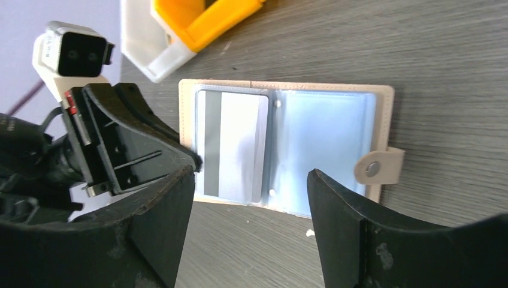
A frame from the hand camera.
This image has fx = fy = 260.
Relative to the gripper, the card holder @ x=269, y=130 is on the right.
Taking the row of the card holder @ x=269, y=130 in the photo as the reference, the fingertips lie below it.
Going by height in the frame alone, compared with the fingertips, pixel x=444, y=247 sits lower.
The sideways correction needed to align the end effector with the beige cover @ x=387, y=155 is 3.4 inches right.
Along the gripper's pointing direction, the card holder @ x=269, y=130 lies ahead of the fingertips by 2.1 inches.
